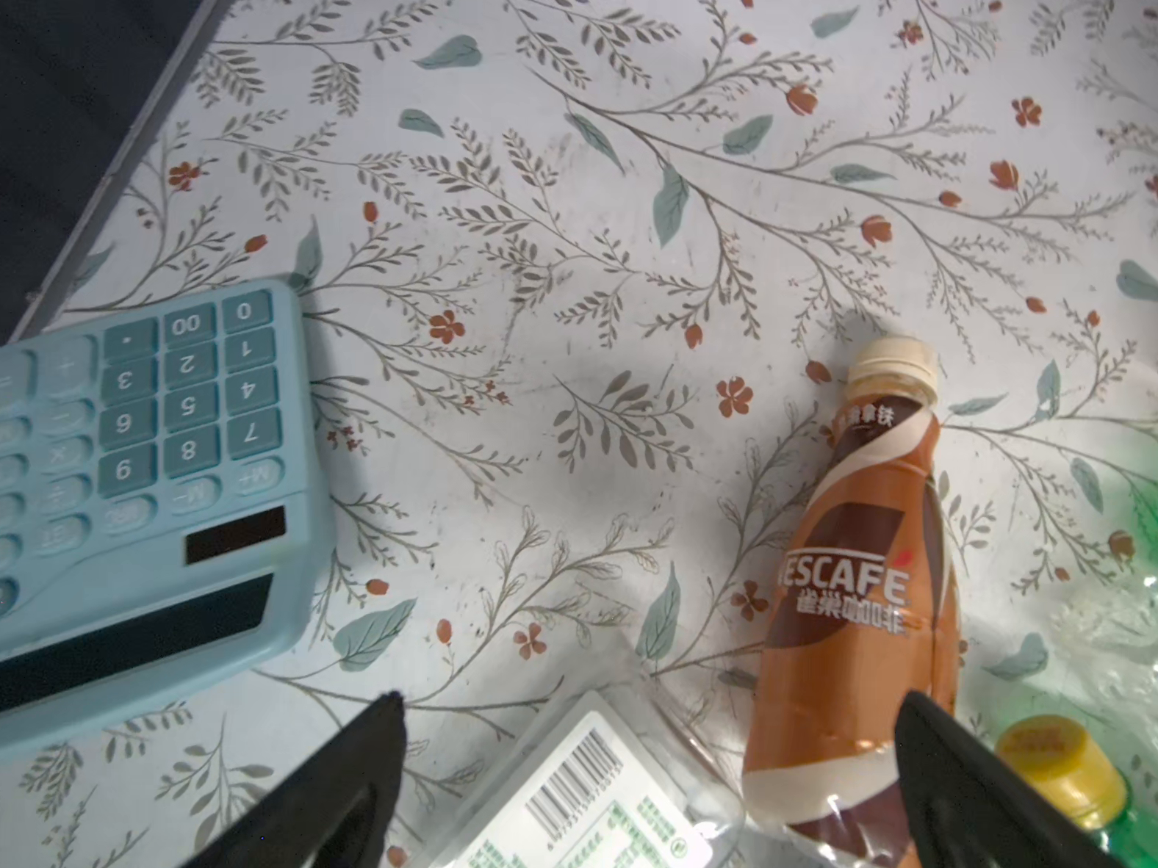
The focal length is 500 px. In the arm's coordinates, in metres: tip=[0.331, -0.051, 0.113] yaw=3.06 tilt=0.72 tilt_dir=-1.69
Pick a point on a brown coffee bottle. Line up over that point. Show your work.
Brown coffee bottle: pixel (866, 595)
Where the gripper would land: (632, 650)
Error right in the picture: about 0.070 m
Error up in the picture: about 0.021 m
Picture right, in the arm's axes = (cos(yaw), sin(yaw)) = (cos(3.06), sin(3.06)) = (-0.997, 0.082)
Picture up, in the arm's axes = (-sin(yaw), cos(yaw)) = (-0.082, -0.997)
Move = error right * picture right + error up * picture up = 0.070 * (-0.997, 0.082) + 0.021 * (-0.082, -0.997) = (-0.072, -0.015) m
Goal = tip + move = (0.331, -0.051) + (-0.072, -0.015) = (0.259, -0.066) m
Distance to move = sqrt((-0.072)^2 + (-0.015)^2) = 0.074 m
Lined up before moving (within 0.02 m)? 0.074 >= 0.02, so no
